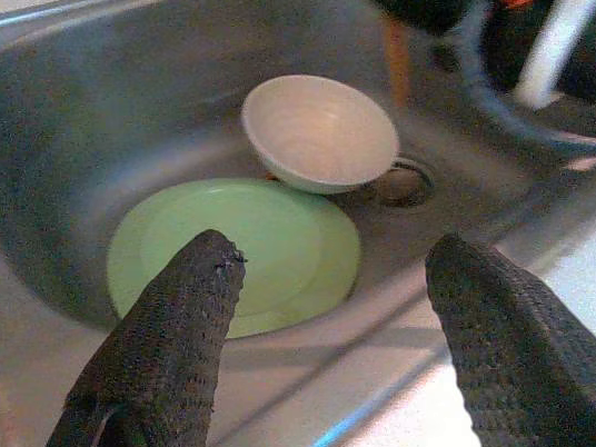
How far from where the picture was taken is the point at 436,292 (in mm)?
99

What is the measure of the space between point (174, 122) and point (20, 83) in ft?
0.512

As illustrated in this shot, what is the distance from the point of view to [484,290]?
8.0cm

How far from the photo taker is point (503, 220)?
0.202 meters

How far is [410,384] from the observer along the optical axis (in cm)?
14.8

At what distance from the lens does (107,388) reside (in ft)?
0.194

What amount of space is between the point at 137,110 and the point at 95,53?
0.067 meters

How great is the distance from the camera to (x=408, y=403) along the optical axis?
145mm

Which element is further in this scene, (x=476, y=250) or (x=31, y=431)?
(x=31, y=431)

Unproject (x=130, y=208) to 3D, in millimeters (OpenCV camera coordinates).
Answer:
(-161, -14, 431)

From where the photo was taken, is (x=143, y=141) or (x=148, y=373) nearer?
(x=148, y=373)

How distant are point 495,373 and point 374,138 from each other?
0.413 metres

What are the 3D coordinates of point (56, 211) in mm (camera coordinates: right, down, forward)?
(-203, -10, 372)

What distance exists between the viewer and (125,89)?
1.361ft

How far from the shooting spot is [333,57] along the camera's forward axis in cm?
53.4

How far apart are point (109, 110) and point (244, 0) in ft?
0.563

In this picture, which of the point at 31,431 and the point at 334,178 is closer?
the point at 31,431

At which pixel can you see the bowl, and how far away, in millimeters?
(317, 132), 469 millimeters

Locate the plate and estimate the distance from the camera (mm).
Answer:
(262, 245), 401 mm
